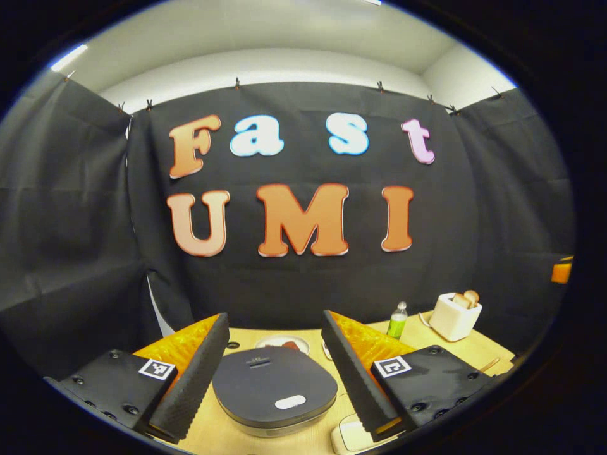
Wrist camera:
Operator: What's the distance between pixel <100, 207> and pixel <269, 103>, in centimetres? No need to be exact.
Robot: I'd say 95 cm.
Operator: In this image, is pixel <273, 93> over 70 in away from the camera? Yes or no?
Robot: no
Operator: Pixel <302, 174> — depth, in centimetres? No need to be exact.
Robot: Around 79 cm.
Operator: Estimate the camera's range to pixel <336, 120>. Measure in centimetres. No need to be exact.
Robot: Close to 78 cm.
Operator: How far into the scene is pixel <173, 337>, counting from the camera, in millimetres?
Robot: Approximately 90 mm.
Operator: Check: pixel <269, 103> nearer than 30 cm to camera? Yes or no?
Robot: no
